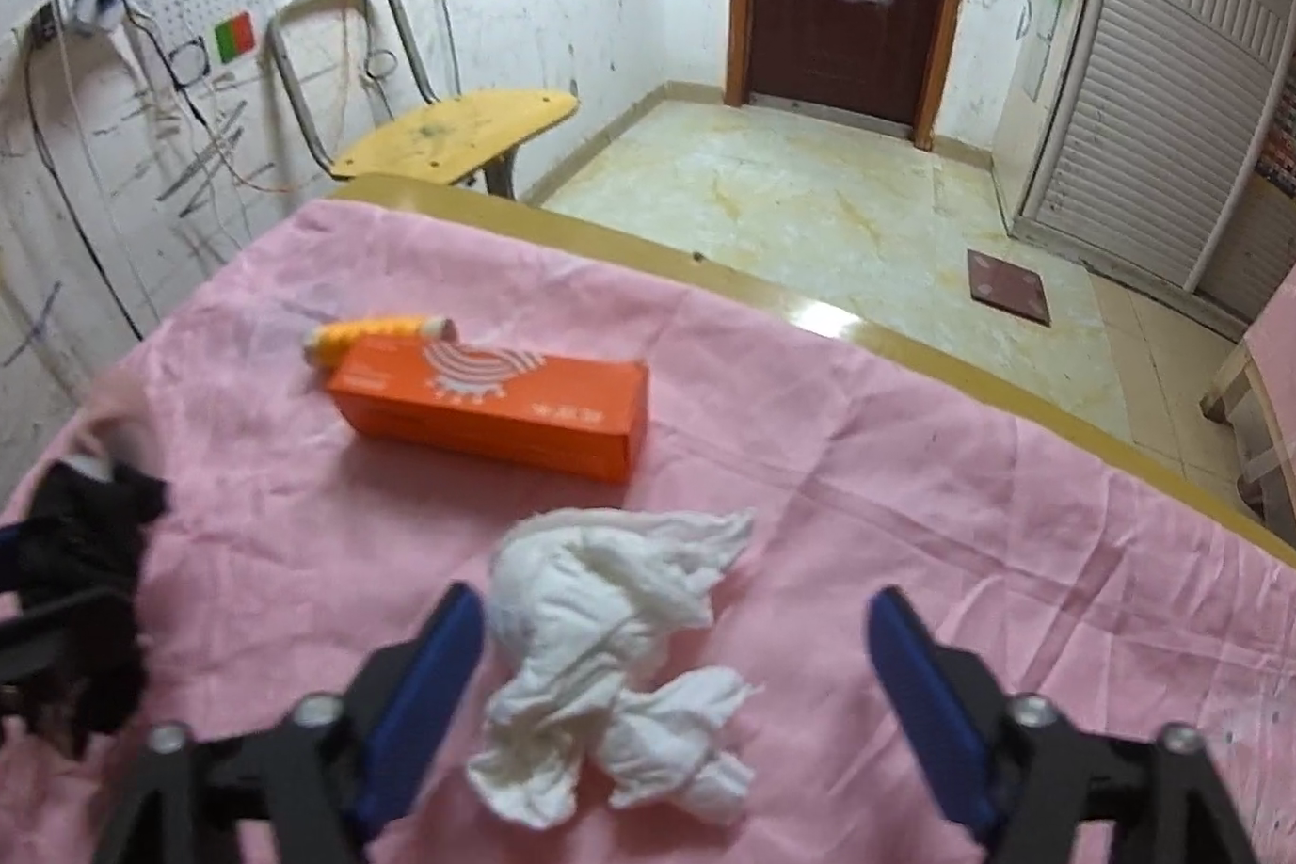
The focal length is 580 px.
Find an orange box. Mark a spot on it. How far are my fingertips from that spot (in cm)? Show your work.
Where the fingertips would meet: at (679, 610), depth ≈ 12.9 cm
Orange box: at (496, 412), depth ≈ 14.0 cm
Forward = object depth − fingertip depth = 14.0 − 12.9 = 1.1 cm
Right of the fingertips ≈ -4.6 cm
Down from the fingertips ≈ -4.6 cm
Straight-line distance = √(forward² + right² + down²) = √(1.1² + (-4.6)² + (-4.6)²) = 6.6 cm
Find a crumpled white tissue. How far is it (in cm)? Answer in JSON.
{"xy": [609, 648], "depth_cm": 10.7}
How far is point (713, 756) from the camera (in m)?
0.104
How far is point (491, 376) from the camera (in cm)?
14.7
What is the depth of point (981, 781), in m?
0.061
